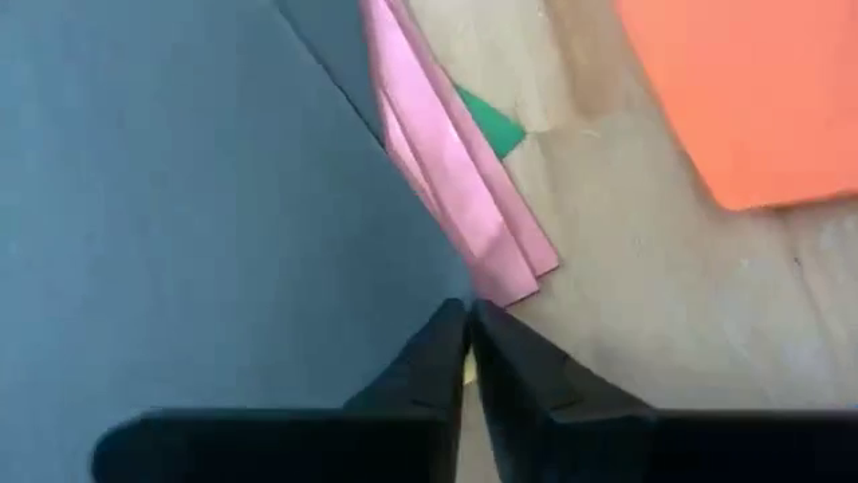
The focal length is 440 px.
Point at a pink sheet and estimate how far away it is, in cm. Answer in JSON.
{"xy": [439, 148], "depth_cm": 12.9}
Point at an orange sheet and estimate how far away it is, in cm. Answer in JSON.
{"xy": [748, 61], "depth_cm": 11.6}
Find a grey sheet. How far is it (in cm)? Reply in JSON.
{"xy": [231, 263], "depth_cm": 13.1}
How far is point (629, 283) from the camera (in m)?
0.10
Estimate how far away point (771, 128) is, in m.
0.11
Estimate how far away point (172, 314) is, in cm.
13.0
